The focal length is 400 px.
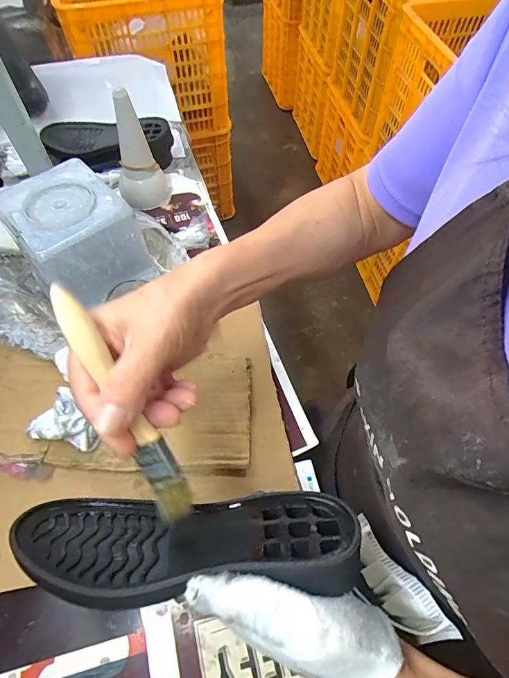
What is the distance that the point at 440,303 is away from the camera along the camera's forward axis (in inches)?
8.00

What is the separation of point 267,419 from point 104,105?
0.711 metres

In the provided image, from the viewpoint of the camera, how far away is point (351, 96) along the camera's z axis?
4.502ft

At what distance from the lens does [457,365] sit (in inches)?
7.46

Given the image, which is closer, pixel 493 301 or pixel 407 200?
pixel 493 301

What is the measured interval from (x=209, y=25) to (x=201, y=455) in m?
1.143

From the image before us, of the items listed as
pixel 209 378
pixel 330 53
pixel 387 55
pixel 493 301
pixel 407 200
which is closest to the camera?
pixel 493 301

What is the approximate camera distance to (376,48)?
3.754 ft

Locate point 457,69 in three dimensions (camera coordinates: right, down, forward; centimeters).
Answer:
(12.7, -16.8, 24.8)

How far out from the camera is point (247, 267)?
29.0 cm

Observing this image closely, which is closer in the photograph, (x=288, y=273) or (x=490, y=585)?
(x=490, y=585)

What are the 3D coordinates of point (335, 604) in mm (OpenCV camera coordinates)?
(41, 132, 198)

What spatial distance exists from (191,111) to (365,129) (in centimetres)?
56.4

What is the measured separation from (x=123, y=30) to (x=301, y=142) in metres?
1.083

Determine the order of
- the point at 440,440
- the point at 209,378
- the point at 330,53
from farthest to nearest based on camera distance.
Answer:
1. the point at 330,53
2. the point at 209,378
3. the point at 440,440

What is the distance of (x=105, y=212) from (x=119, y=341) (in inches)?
7.29

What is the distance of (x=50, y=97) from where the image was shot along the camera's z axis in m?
0.734

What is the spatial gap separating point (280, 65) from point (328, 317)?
1.357m

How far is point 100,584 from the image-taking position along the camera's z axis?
0.692 ft

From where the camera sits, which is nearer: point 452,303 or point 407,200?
point 452,303

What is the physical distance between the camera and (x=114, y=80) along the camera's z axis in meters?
0.767

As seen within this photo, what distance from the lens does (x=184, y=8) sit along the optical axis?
978 mm

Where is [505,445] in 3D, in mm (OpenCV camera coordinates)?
(90, 38, 143)
